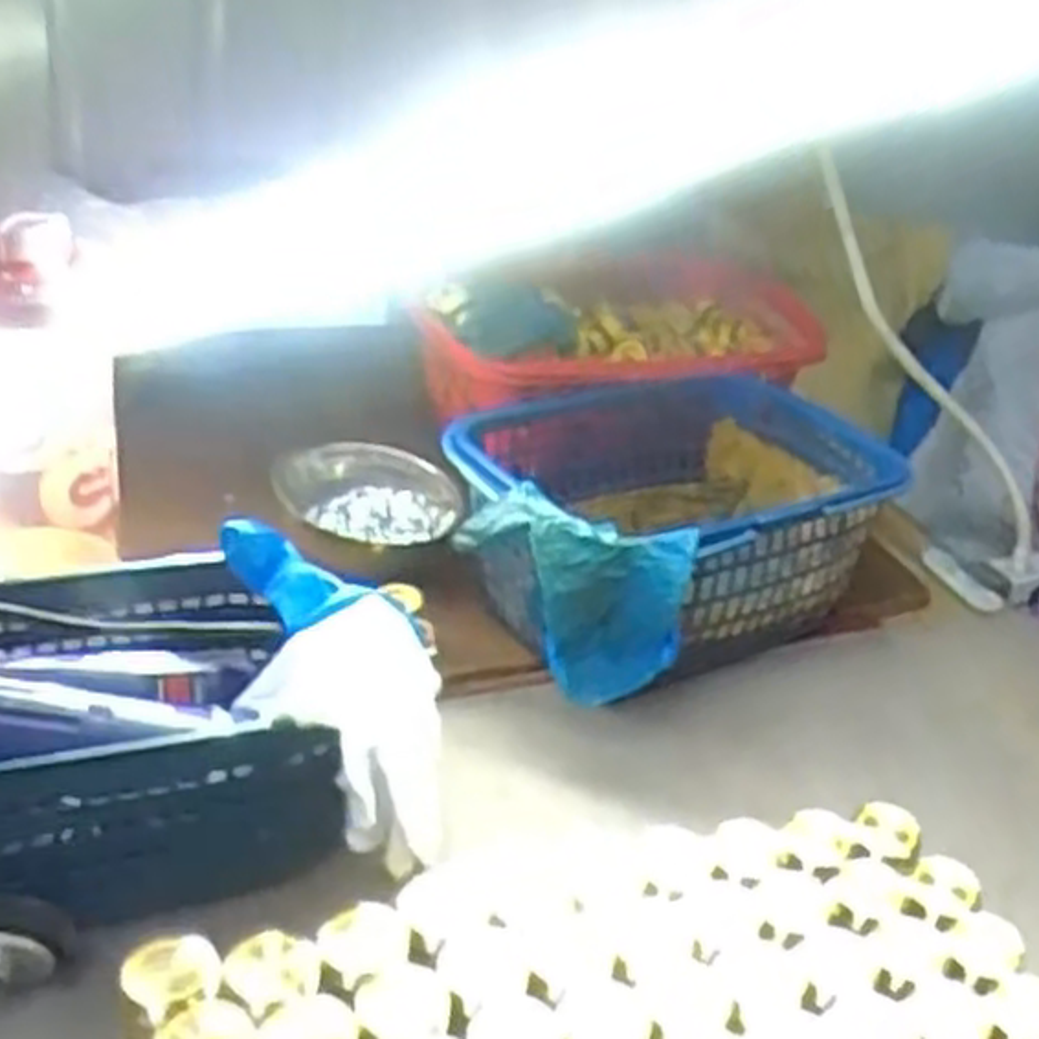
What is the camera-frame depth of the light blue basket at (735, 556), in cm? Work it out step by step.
Edge pixels: (469, 556), (910, 468)
Physical size parallel to the image plane ≈ 27.2 cm
Size in the image = √((910 − 469)² + (556 − 468)²) = 450 px
Focal length ≈ 1290 px
Depth = focal length × physical size ÷ size in the image = 1290 × 27.2 ÷ 450 = 78.0 cm
